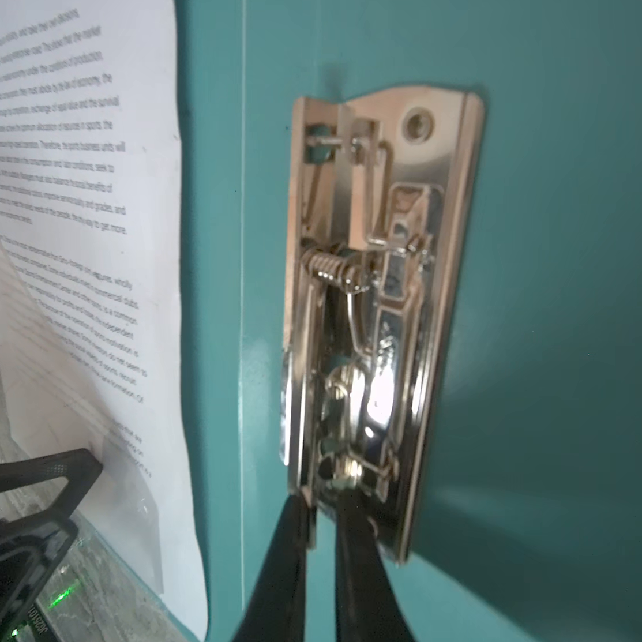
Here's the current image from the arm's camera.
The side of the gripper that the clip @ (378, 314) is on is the right.
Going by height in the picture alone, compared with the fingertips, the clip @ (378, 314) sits higher.
